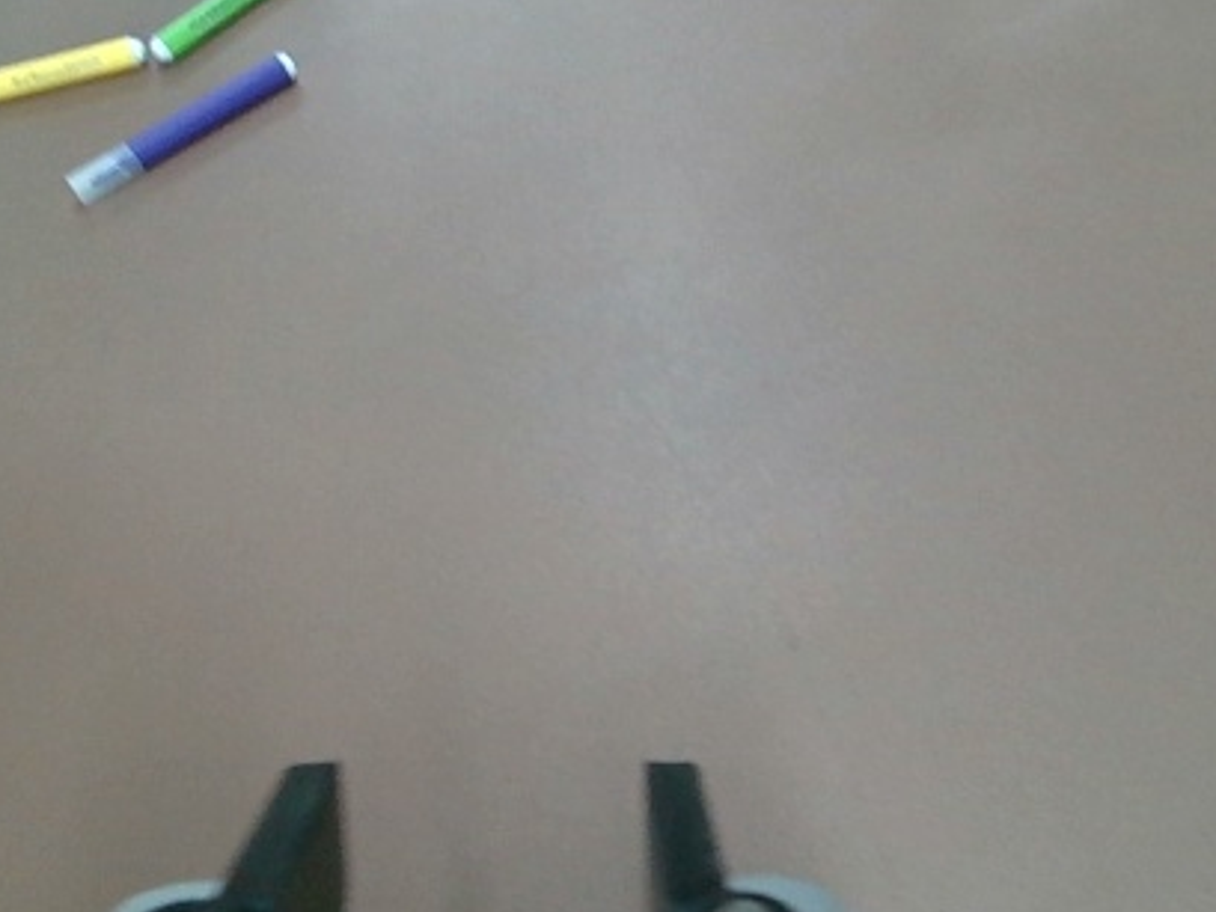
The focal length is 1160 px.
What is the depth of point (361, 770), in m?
0.36
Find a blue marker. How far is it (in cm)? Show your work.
Location: (272, 75)
Edge pixels: (76, 191), (292, 66)
Apparent size = √((292 − 76)² + (191 − 66)²) = 250 px
Actual size ≈ 12.8 cm
Depth = focal length × actual size / apparent size = 1160 × 12.8 / 250 = 59.4 cm
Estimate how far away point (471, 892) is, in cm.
32.9
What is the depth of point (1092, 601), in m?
0.35
